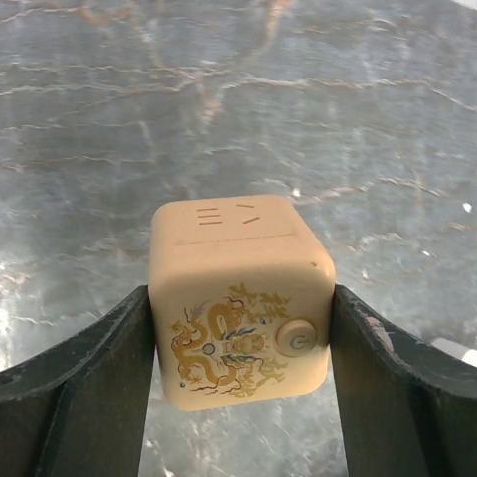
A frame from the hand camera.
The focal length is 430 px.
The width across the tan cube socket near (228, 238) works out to 5.3 cm.
